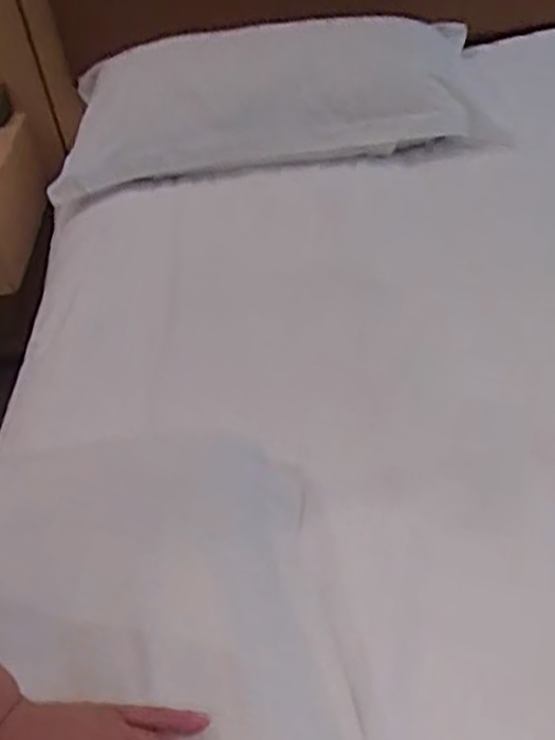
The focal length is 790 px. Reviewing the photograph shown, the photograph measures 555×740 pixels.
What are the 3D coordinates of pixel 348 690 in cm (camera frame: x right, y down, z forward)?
(5.3, 24.1, 57.9)

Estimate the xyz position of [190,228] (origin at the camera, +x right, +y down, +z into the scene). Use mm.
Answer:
(-135, -220, 1248)

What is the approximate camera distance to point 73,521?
61.4 centimetres

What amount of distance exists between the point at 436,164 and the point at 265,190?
0.32 meters

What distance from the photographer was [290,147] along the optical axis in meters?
1.39

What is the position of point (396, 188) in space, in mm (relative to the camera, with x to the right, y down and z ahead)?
(192, -290, 1269)

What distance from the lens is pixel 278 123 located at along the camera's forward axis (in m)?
1.40

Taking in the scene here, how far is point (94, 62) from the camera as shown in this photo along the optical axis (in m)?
1.57

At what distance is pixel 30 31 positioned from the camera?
1.57 metres

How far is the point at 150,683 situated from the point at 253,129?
111.3cm

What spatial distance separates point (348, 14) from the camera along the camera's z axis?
54.18 inches

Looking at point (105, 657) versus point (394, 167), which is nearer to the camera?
point (105, 657)

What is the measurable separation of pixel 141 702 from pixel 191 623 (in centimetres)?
7.6

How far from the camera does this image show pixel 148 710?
46.7 centimetres

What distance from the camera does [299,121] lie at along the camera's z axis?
1.38 meters

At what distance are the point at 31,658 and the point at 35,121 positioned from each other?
1392 millimetres

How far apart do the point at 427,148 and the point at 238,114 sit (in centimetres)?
34.0

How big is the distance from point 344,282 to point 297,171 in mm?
311

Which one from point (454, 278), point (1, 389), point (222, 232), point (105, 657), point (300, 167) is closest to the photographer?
point (105, 657)

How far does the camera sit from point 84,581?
56.1 cm

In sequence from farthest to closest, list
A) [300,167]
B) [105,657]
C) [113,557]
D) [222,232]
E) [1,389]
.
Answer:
[1,389]
[300,167]
[222,232]
[113,557]
[105,657]

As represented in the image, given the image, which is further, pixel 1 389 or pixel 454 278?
pixel 1 389

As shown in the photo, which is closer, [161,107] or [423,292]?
[423,292]
